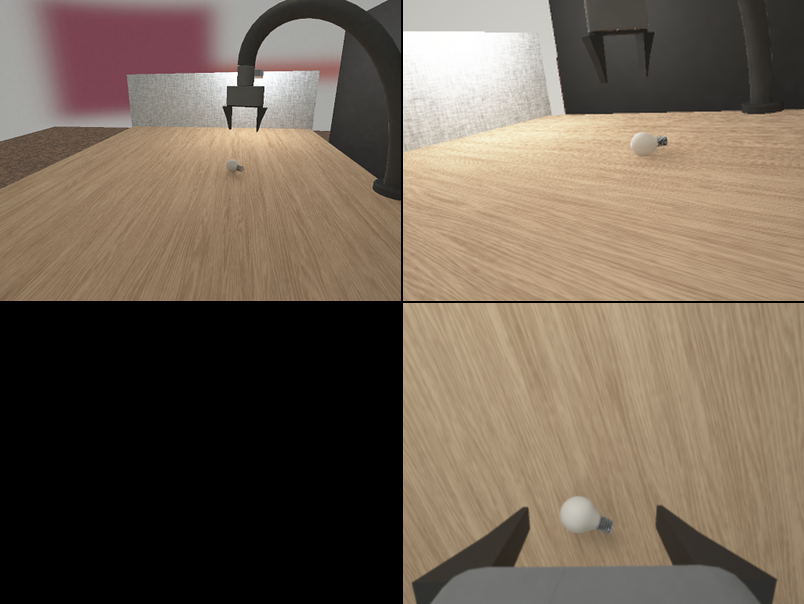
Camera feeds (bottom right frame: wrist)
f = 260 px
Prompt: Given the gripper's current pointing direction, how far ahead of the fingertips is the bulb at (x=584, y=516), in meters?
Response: ~0.085 m

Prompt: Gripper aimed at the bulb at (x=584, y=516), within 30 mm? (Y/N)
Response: N

